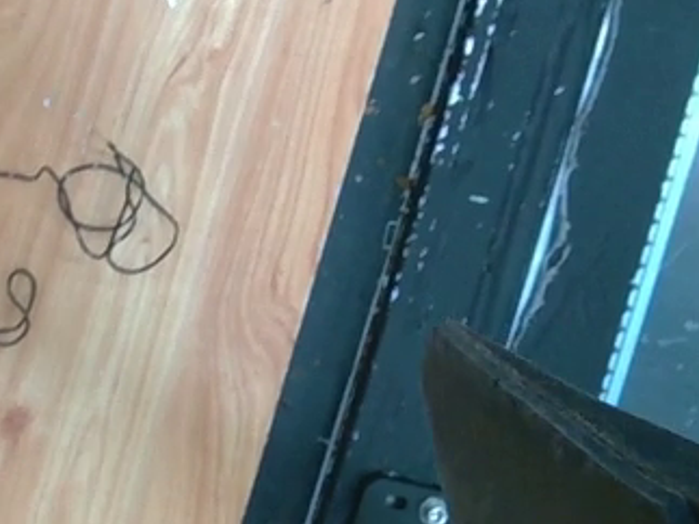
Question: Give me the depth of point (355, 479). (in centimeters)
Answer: 46.3

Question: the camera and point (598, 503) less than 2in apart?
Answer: No.

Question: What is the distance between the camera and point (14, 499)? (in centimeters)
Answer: 40.6

